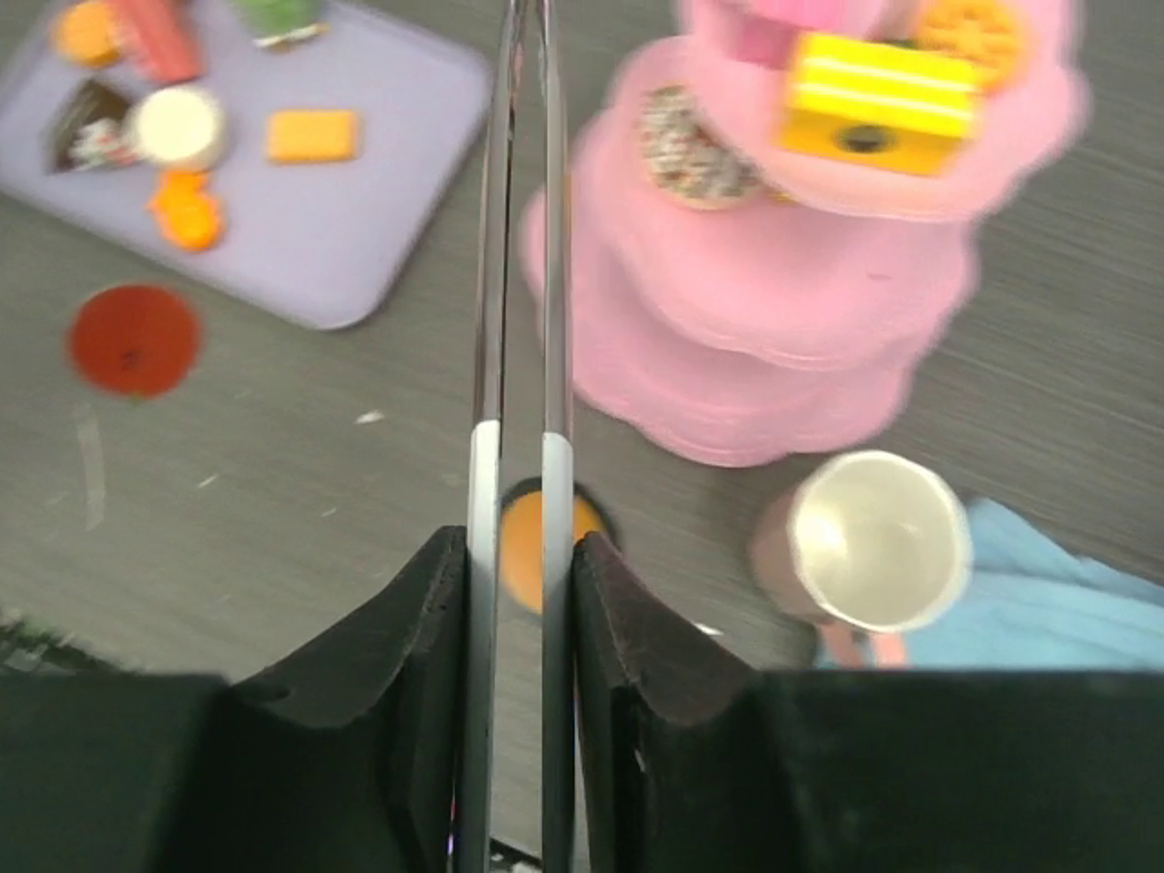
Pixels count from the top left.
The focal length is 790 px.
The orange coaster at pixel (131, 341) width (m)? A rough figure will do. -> 0.08 metres.
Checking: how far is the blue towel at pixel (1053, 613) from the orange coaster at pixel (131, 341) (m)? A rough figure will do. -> 0.56 metres.
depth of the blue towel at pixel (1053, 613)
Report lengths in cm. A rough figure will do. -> 42 centimetres.
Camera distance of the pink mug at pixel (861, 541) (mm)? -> 447 millimetres.
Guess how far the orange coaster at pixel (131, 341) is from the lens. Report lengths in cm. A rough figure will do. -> 50 centimetres.
